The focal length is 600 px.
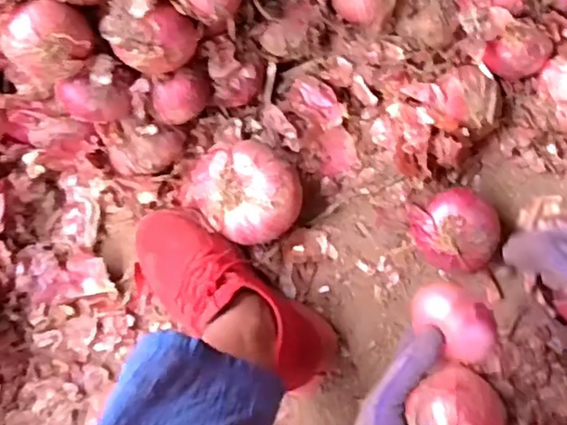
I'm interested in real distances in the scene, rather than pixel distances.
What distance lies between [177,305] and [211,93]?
0.714 ft

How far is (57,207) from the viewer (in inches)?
29.95

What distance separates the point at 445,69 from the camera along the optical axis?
623mm

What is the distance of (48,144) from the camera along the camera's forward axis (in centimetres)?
68.7

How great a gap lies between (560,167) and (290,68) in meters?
0.327

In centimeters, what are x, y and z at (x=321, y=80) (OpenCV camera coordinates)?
(4.3, -14.9, 66.3)

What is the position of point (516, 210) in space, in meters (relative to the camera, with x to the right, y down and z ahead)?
(0.257, -0.001, 0.631)

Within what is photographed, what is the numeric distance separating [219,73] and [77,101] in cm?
13.6

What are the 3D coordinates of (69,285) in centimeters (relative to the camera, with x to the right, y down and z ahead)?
(-21.9, 7.0, 73.9)

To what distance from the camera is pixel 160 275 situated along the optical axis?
679 mm

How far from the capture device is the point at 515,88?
2.037ft

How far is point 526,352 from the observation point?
60.8 cm

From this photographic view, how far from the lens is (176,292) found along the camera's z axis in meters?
0.658

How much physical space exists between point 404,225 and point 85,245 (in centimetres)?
35.1

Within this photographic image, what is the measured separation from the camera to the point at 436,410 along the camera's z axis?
42.1 cm

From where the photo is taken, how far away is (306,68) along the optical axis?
0.666 m

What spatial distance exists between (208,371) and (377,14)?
0.371 m

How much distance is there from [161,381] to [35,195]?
1.184 ft
